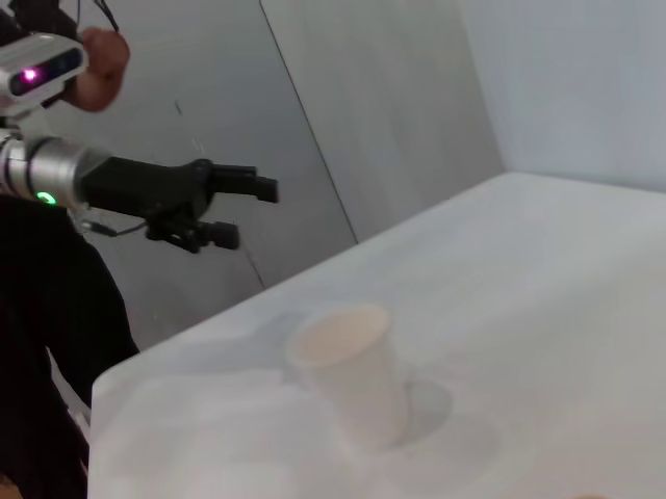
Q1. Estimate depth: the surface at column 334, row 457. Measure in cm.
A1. About 44 cm.

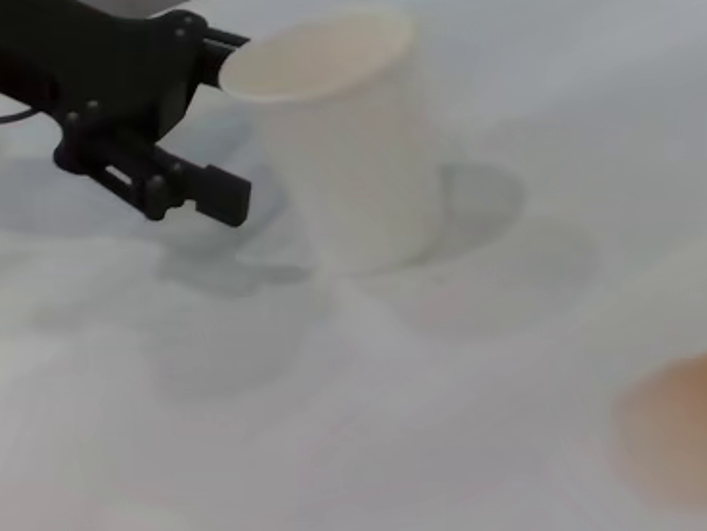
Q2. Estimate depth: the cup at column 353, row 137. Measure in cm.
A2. About 40 cm.

